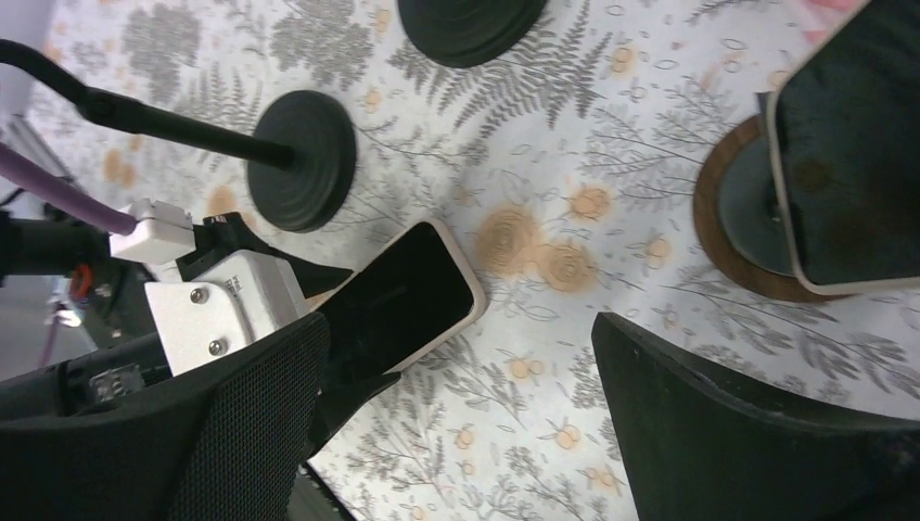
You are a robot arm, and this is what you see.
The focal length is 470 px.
From the fingertips, the distance to the phone stand near [461, 32] comes to 21.9 cm.
For the fingers to line up with the brown-based stand near [777, 287], the hand should shift 14.7 cm right.
Ignoring sideways offset, the brown-based stand near [777, 287] is ahead of the fingertips along the gripper's pointing direction by 5.0 cm.
